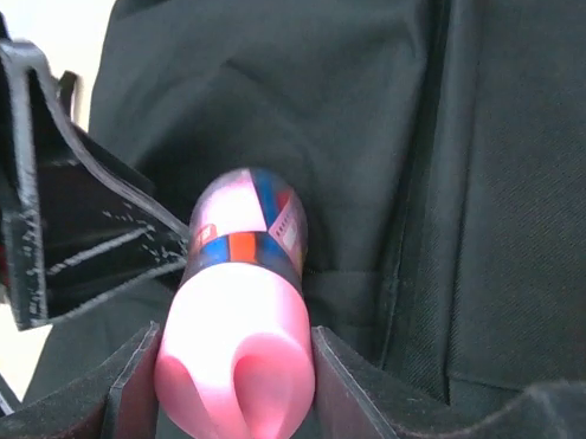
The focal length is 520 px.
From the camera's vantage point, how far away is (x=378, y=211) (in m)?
0.198

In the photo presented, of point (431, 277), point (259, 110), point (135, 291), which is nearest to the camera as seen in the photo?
point (431, 277)

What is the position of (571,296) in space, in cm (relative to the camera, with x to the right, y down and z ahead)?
(10.2, 2.8, 19.9)

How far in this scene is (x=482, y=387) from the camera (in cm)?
18.5

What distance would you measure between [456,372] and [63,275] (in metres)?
0.149

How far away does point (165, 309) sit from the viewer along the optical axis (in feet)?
0.970

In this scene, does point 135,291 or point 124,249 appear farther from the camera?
point 135,291

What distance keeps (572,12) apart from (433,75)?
0.063 m

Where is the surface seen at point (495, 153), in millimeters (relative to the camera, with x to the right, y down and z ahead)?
(74, -25, 196)

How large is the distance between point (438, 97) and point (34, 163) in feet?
0.489

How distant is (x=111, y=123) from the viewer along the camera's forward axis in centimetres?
31.7

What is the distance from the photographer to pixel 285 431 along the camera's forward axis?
12.6 centimetres

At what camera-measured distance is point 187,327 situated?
124mm

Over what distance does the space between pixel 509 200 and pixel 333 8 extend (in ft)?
0.368

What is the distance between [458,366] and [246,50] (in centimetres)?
17.4

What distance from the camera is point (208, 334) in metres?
0.122

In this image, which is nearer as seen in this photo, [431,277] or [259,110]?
[431,277]

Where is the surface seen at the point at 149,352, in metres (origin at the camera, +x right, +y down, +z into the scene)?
(-0.033, 0.031, 0.117)

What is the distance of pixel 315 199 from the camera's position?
0.219 m

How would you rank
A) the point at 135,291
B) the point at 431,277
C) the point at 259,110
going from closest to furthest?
the point at 431,277
the point at 259,110
the point at 135,291

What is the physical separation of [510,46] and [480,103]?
1.09 inches

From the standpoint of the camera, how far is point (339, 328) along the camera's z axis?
8.13 inches

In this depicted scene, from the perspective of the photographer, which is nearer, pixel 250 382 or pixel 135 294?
pixel 250 382
